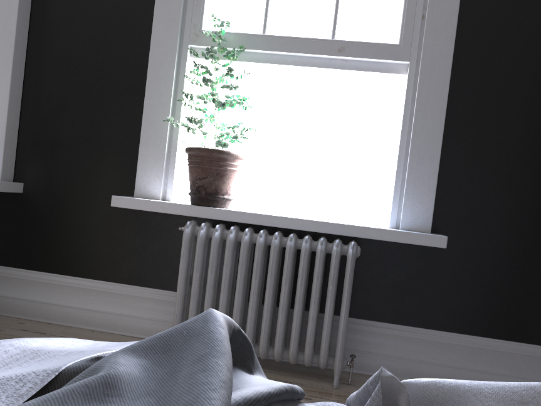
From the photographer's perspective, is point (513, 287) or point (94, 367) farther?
point (513, 287)

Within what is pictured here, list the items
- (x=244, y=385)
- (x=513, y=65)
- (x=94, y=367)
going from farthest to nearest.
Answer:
(x=513, y=65), (x=244, y=385), (x=94, y=367)

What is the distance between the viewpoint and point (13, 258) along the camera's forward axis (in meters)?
3.82

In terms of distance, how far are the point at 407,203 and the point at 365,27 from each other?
1.09 meters

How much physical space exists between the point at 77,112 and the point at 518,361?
3.21 metres

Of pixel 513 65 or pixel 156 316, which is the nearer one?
pixel 513 65

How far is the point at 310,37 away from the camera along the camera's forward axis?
3.42m

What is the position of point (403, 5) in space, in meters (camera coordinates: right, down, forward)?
(0.79, -1.17, 3.31)

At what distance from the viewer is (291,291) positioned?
10.9 feet

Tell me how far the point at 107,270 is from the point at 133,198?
64cm

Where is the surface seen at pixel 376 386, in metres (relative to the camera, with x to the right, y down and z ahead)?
(0.16, 0.28, 0.85)

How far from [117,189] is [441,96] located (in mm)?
2130

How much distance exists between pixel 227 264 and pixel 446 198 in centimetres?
138

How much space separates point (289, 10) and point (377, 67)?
2.12 ft

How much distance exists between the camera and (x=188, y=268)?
3.33 m

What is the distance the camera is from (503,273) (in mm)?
3303

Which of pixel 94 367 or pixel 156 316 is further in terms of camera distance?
pixel 156 316

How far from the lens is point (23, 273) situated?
3791mm

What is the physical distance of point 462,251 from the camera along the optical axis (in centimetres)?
334

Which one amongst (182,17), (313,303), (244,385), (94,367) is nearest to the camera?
(94,367)

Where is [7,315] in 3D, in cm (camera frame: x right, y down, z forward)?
(-179, 76, 378)

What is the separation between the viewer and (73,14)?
3.76 metres

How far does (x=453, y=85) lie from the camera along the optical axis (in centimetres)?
336
